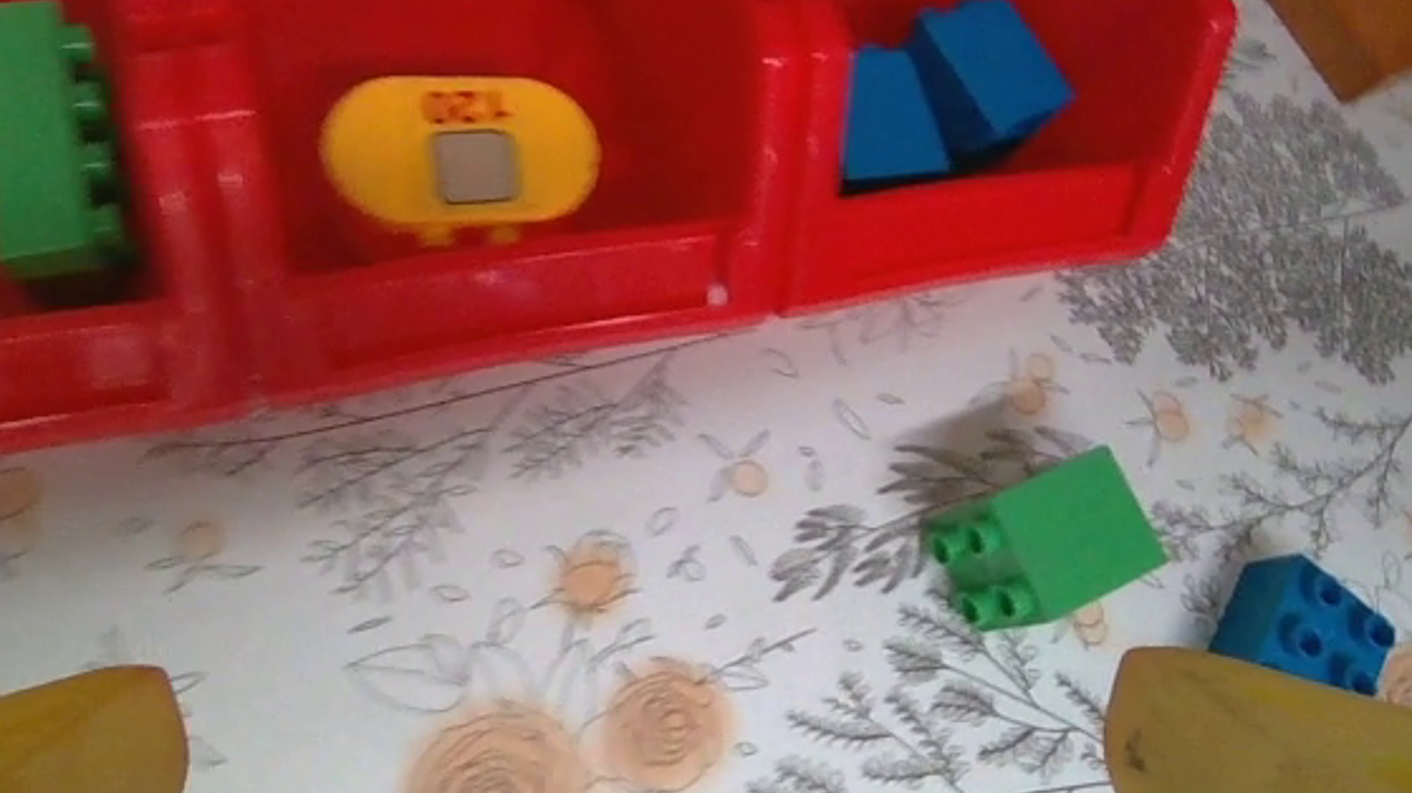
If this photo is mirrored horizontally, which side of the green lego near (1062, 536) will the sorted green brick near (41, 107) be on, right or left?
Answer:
right
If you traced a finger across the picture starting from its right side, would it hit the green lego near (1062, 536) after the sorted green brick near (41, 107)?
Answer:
no
